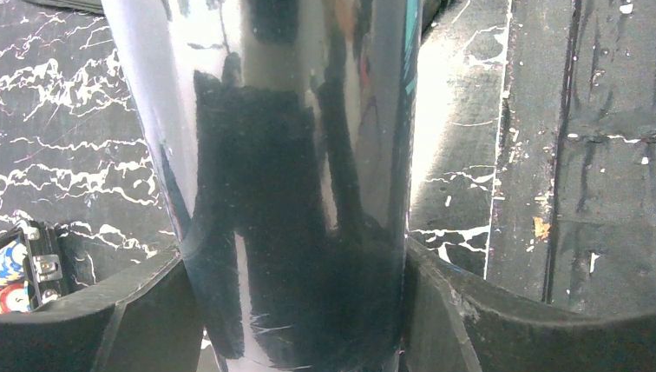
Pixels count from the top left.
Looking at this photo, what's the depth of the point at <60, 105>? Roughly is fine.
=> Maybe 43 cm.
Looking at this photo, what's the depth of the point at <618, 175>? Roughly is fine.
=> Maybe 23 cm.
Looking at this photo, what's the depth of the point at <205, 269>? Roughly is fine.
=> Maybe 9 cm.
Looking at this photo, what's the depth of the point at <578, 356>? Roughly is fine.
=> Maybe 5 cm.
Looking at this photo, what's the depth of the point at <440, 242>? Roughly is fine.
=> Maybe 26 cm.
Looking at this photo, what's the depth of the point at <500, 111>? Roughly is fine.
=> Maybe 25 cm.
